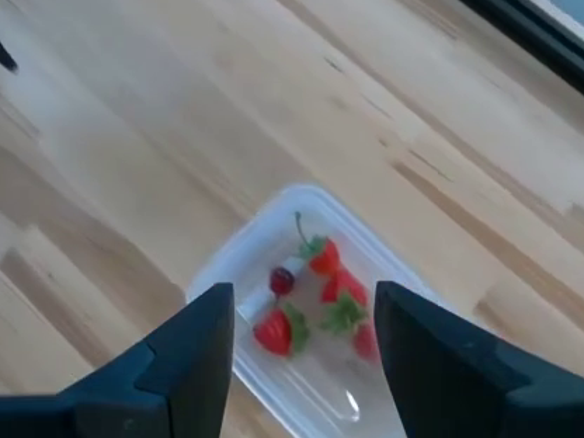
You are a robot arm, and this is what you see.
The spot at pixel (320, 76) appears at a camera distance of 36.6 centimeters.
Taking depth into account, the spot at pixel (374, 409) and the spot at pixel (320, 76) are 25.4 centimeters apart.
A string stretched from the spot at pixel (346, 271) to the spot at pixel (4, 343) would measure 26.5 centimeters.
The depth of the spot at pixel (378, 317) is 10.4 centimeters.
The camera sees the spot at pixel (374, 409) at a depth of 32.7 centimeters.
By my estimate, the spot at pixel (266, 347) is 32.7 centimeters from the camera.
The spot at pixel (4, 343) lies at roughly 33.4 centimeters from the camera.
From the viewpoint of this photo, the spot at pixel (327, 13) is 37.4 centimeters away.
